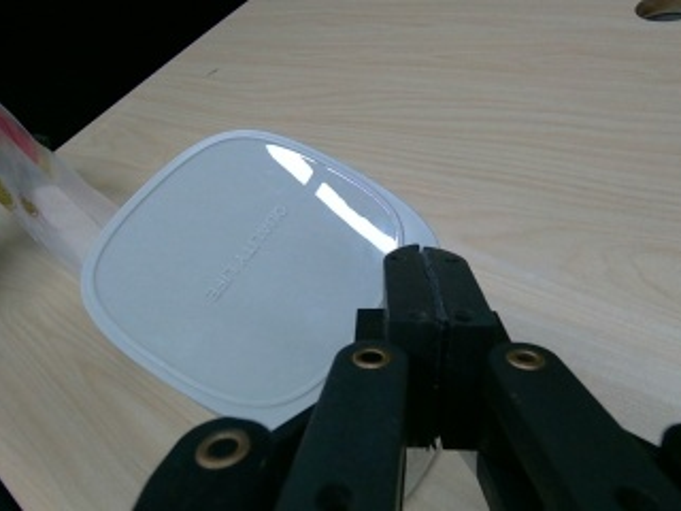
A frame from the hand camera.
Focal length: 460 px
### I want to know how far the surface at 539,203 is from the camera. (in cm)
26.6 cm

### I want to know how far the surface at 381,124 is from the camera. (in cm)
36.9 cm

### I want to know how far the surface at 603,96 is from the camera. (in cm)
30.4 cm

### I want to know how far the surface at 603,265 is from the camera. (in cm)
22.6 cm

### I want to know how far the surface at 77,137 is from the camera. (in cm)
55.7 cm

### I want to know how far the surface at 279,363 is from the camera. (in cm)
13.1 cm

